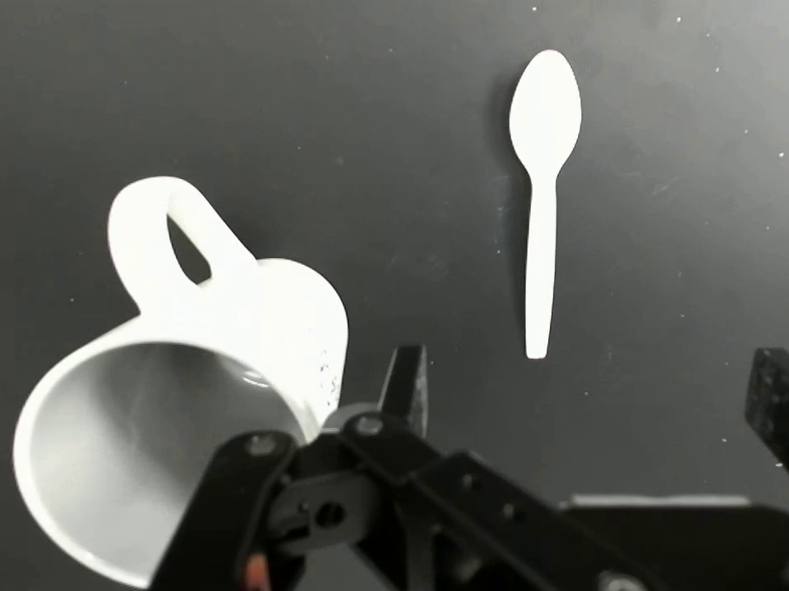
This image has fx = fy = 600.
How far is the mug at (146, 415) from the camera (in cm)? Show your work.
True size ≈ 12.0 cm
Edge pixels: (57, 543), (256, 259)
Size in the image = √((256 − 57)² + (543 − 259)²) = 347 px
Depth = focal length × true size / size in the image = 600 × 12.0 / 347 = 20.7 cm
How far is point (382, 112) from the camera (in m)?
0.270
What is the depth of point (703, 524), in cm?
9.2
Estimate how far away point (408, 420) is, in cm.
12.8
